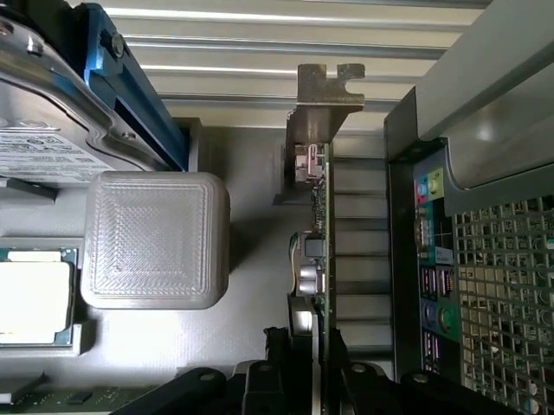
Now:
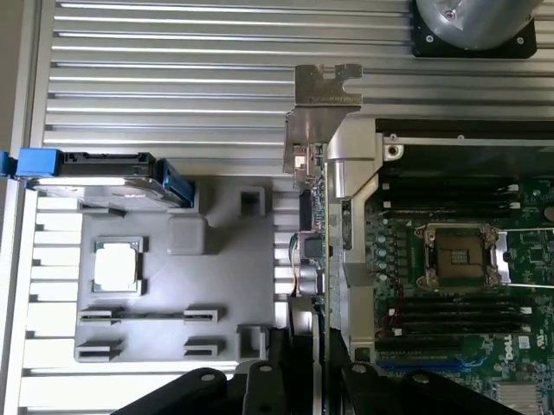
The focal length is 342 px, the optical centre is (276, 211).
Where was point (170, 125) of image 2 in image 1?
[148, 38]
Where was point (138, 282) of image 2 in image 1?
[76, 327]
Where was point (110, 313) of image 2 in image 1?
[10, 397]
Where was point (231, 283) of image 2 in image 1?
[257, 327]
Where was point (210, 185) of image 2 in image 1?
[219, 144]
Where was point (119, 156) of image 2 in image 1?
out of view
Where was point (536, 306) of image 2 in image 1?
out of view
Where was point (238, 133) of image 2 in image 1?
[269, 54]
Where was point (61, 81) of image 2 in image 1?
out of view
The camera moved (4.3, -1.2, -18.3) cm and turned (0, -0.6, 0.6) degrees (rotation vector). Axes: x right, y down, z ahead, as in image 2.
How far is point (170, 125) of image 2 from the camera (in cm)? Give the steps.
Match in image 1: (148, 38)
Lens distortion: small
Without the rotation = (148, 38) rotated by (0, 0.6, -0.6) degrees = (150, 40)
Parallax in y = 40 - 125 = -85 px
Pixels from centre = 40 - 211 = -171 px
Depth = (focal length * move down - pixels from centre * move ahead) / parallax = (342 * (-1.2) - (-171) * (-18.3)) / (-85) = (-410.4 - 3129.3) / (-85) = -3539.7 / (-85) = 41.6 cm
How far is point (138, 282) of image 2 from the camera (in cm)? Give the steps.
Match in image 1: (76, 327)
Lens distortion: small
Without the rotation = (76, 327) rotated by (0, 0.6, -0.6) degrees = (82, 328)
Parallax in x = 82 - 138 = -56 px
Pixels from centre = 82 - 276 = -194 px
Depth = (focal length * move right - pixels from centre * move ahead) / parallax = (342 * 4.3 - (-194) * (-18.3)) / (-56) = (1470.6 - 3550.2) / (-56) = -2079.6 / (-56) = 37.1 cm
